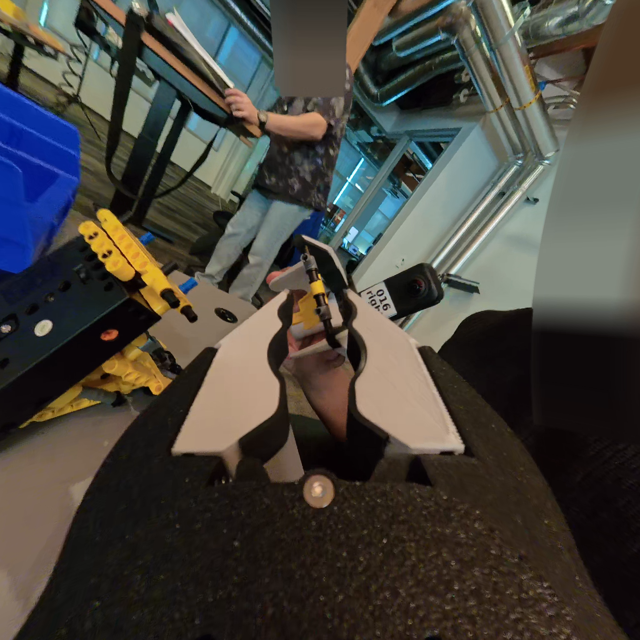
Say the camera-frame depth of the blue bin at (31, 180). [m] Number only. 0.297
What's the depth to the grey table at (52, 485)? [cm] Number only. 13.5
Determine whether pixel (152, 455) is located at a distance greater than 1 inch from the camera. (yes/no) yes
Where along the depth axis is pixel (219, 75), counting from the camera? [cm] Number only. 110.7
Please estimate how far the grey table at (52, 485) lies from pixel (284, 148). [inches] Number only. 67.2
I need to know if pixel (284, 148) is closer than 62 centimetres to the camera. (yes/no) no
